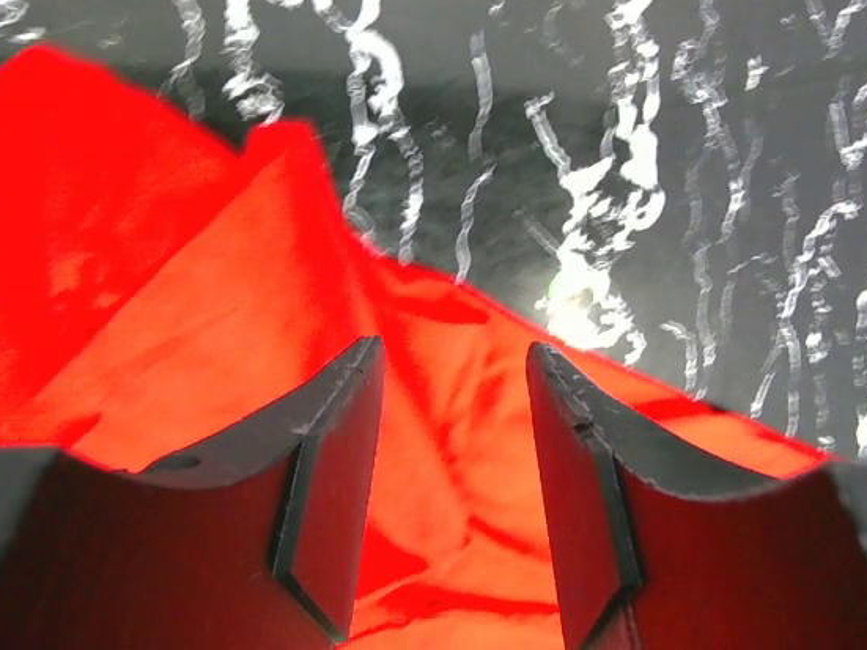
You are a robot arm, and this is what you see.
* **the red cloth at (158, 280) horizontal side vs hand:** left
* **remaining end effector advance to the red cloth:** 6.4 centimeters
